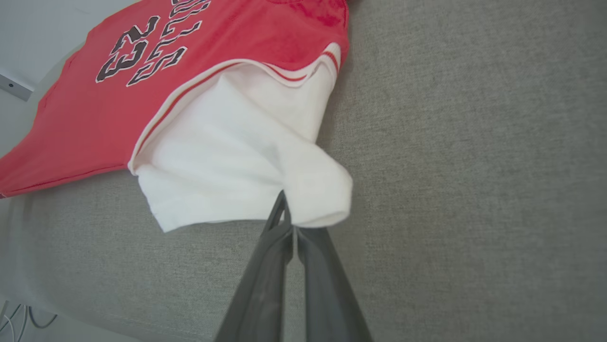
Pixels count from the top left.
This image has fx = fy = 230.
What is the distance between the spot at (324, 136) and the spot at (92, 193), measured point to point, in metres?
0.207 metres
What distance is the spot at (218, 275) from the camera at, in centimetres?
13.5 centimetres
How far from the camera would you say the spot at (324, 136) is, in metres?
0.126 metres
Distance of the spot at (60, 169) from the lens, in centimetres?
20.5 centimetres
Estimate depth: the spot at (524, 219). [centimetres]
9.0 centimetres
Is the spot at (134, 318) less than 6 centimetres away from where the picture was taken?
No
